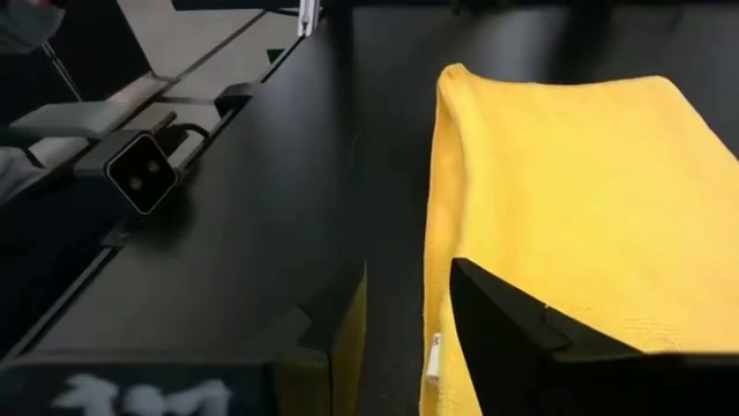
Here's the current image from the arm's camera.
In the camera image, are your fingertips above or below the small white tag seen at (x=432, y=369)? The fingertips appear above the small white tag seen at (x=432, y=369) in the camera image.
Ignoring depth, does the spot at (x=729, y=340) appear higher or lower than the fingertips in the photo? The spot at (x=729, y=340) is lower in the photo.
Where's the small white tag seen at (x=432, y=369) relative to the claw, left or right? Easy: right.
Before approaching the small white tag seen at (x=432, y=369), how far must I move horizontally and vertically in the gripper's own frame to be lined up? You'd move 2 cm right and 7 cm down.
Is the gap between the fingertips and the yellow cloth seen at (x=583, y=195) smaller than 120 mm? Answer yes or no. no
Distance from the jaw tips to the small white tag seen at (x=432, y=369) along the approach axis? Approximately 4 cm.
